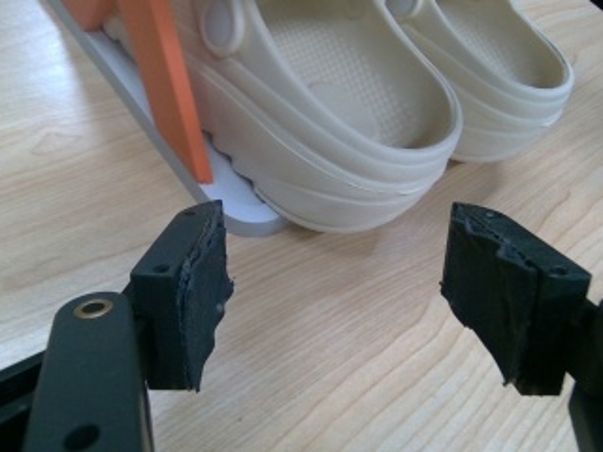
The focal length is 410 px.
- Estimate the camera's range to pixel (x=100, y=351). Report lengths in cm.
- 6.0 centimetres
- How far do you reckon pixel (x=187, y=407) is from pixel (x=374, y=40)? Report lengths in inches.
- 6.9 inches
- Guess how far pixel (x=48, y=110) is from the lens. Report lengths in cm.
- 18.9 centimetres
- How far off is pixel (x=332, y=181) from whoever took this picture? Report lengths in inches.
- 6.0 inches
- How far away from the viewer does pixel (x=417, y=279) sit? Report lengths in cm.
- 20.1 centimetres
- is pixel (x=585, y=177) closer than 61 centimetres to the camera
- yes
